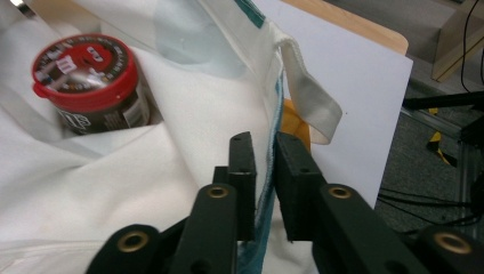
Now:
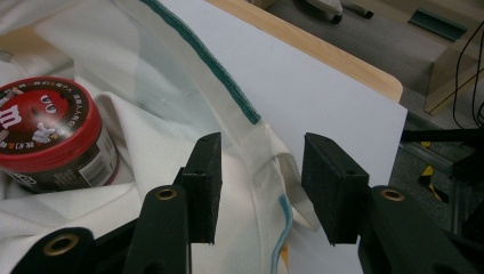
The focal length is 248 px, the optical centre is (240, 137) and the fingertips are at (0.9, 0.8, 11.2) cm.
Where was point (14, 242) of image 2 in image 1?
[69, 172]
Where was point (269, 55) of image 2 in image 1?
[278, 18]
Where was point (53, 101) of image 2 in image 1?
[98, 51]
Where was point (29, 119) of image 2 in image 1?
[82, 66]
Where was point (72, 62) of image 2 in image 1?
[97, 19]
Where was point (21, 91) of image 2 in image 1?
[70, 45]
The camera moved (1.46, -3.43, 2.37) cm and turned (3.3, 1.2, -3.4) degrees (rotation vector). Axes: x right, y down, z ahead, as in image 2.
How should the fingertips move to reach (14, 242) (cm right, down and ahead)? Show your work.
In image 1: (69, 172)
Lens distortion: small
Without the rotation = (69, 172) rotated by (-3.3, -1.2, 3.4) degrees = (57, 177)
Parallax in y = 177 - 242 = -65 px
Pixels from centre = 177 - 137 = 40 px
Depth = (focal length × move down - pixels from centre × move ahead) / parallax = (248 × (-3.43) - 40 × 2.37) / (-65) = (-850.64 - 94.8) / (-65) = -945.44 / (-65) = 14.5 cm
Right of the camera = (x - centre x) × depth / focal length = (14 - 240) × 14.5 / 248 = -13.2 cm
Down from the camera = (y - centre y) × depth / focal length = (242 - 137) × 14.5 / 248 = 6.1 cm
Offset = (right, down, depth) - fingertips = (-13.2, 6.1, 14.5) - (0.9, 0.8, 11.2) = (-14.1, 5.3, 3.3) cm
Would closing now pinch that exact spot? no
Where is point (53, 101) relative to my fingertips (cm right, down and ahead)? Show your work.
In image 1: (98, 51)
Lens distortion: small
Without the rotation = (98, 51) rotated by (-3.3, -1.2, 3.4) degrees = (99, 57)
Parallax in x = 99 - 53 = 46 px
Pixels from centre = 99 - 240 = -141 px
Depth = (focal length × move right - pixels from centre × move ahead) / parallax = (248 × 1.46 - (-141) × 2.37) / 46 = (362.08 - (-334.17)) / 46 = 696.25 / 46 = 15.1 cm
Right of the camera ≈ -11.6 cm
Down from the camera ≈ -2.3 cm
Offset = (right, down, depth) - fingertips = (-11.6, -2.3, 15.1) - (0.9, 0.8, 11.2) = (-12.5, -3.1, 3.9) cm
Would closing now pinch that exact spot? no
